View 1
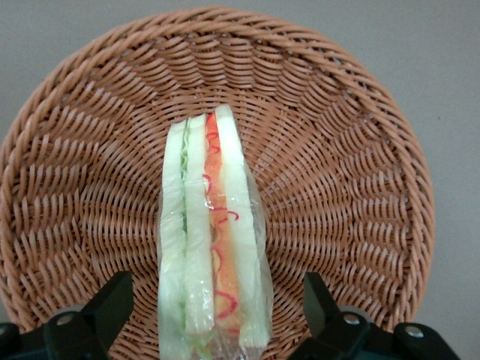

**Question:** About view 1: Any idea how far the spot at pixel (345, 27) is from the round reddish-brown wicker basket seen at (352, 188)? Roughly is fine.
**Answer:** about 13 centimetres

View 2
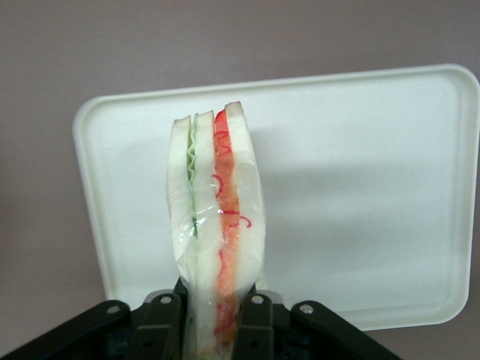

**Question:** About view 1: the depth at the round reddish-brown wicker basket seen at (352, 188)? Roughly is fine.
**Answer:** about 23 centimetres

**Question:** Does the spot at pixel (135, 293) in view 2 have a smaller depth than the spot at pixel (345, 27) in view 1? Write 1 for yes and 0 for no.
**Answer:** 0

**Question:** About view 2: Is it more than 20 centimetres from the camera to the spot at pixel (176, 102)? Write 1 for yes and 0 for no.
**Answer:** 1

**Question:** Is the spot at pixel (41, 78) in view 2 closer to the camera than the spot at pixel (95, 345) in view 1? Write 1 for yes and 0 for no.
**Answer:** 0

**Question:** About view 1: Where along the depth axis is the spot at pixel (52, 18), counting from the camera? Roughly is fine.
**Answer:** about 22 centimetres

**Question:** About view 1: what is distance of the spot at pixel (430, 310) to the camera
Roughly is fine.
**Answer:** about 26 centimetres

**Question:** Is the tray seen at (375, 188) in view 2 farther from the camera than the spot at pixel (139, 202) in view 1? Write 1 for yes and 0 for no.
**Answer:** 1

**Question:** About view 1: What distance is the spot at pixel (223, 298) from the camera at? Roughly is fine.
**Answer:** about 12 centimetres

